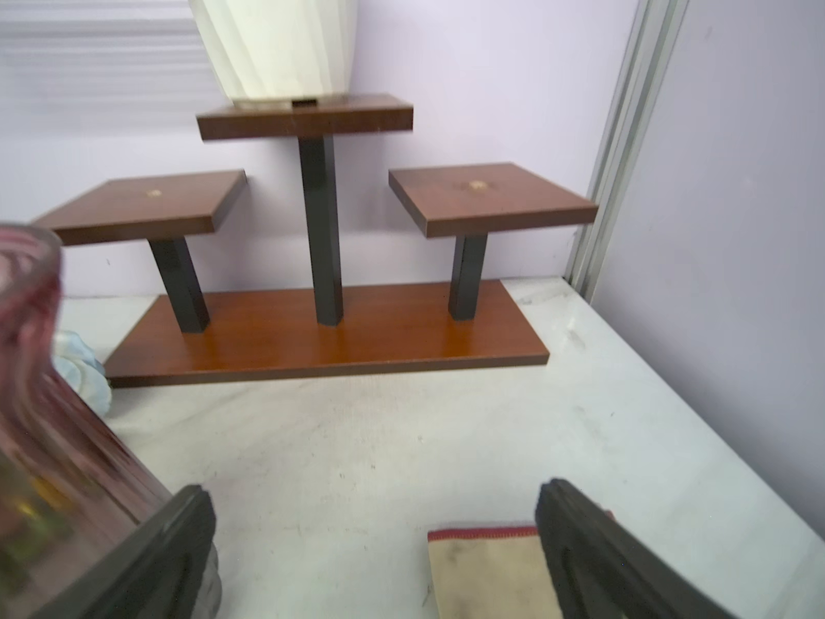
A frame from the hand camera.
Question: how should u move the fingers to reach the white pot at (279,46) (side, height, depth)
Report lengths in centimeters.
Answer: 6.5 centimeters to the left, 12.8 centimeters up, 22.3 centimeters forward

